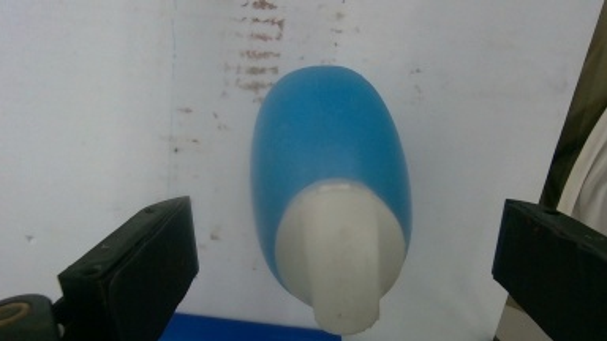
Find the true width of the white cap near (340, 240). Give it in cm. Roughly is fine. Somewhere near 3 cm.
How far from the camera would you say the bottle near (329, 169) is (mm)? 93 mm.
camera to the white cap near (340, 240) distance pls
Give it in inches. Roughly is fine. About 3 in.
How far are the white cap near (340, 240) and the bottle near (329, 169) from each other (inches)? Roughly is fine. It comes to 1 in.
